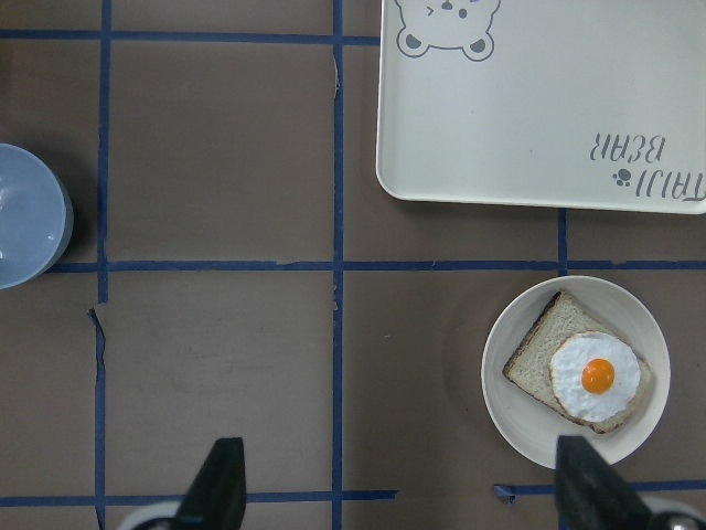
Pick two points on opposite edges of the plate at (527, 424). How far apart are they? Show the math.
Real span ≈ 19.7 cm
Opposite edges: (481, 377), (668, 364)
Apparent span = √((668 - 481)² + (377 - 364)²) = 187 px
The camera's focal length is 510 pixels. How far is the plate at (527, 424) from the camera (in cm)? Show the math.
Depth = focal length · real span / apparent span = 510 · 19.7 / 187 = 53.7 cm
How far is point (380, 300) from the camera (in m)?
0.535
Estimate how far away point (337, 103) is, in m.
0.538
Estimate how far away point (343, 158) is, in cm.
53.7
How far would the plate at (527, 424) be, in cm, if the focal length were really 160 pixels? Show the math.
Depth = focal length · real span / apparent span = 160 · 19.7 / 187 = 16.9 cm
